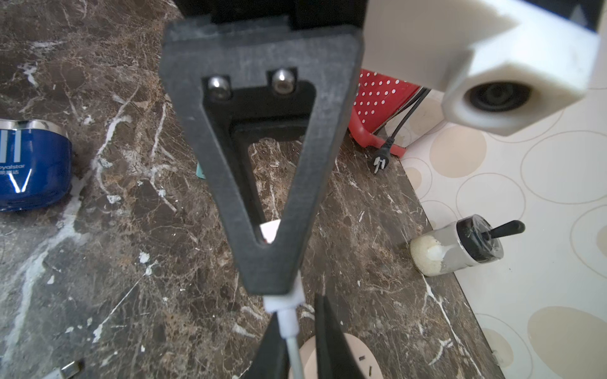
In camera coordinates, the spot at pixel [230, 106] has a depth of 7 cm.
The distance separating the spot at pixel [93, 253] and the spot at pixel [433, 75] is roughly 27 cm.
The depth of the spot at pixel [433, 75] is 9 cm.
